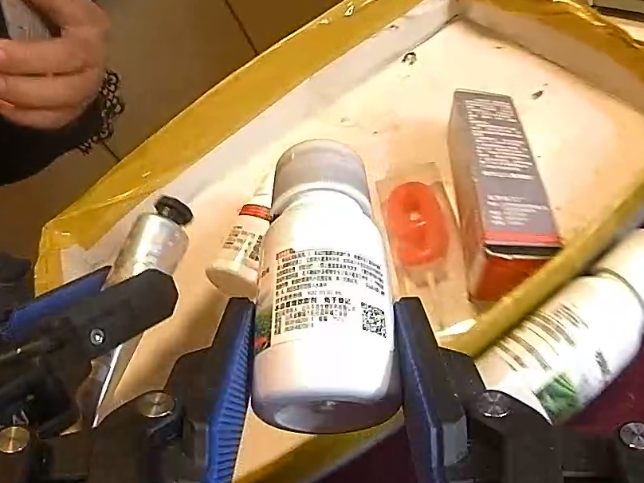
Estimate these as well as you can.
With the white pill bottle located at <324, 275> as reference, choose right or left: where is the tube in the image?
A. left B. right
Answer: A. left
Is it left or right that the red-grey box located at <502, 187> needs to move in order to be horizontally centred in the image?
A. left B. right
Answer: A. left
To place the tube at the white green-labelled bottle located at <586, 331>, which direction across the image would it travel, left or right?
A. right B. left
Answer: A. right
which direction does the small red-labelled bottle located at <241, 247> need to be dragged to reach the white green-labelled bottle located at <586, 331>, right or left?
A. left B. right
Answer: B. right
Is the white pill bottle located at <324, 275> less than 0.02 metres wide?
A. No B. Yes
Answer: A. No
